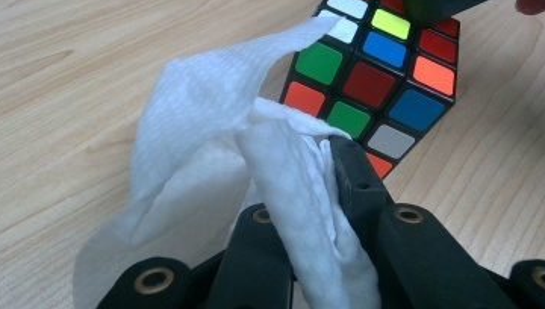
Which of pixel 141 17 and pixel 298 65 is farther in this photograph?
pixel 141 17

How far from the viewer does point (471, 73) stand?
0.676 feet

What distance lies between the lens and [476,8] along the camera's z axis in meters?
0.247

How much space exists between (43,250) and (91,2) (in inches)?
5.57

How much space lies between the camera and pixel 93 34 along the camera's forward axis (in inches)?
6.99

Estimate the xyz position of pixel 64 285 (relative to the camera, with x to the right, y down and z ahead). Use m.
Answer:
(-0.070, 0.044, 0.114)

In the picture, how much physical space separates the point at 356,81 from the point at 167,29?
5.24 inches

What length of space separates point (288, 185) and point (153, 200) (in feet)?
0.197

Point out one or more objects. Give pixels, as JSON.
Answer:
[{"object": "white wipe", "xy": [209, 146]}]

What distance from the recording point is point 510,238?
0.148 meters

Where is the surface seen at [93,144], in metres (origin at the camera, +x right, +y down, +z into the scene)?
(-0.077, -0.004, 0.144)

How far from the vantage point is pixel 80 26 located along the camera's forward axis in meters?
0.179

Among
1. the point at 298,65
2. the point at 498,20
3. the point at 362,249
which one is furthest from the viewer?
the point at 498,20

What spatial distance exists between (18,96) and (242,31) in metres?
0.116

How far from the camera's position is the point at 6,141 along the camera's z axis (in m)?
0.140

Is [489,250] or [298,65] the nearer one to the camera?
[298,65]

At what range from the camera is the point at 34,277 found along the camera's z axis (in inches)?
4.53

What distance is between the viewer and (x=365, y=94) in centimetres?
9.8
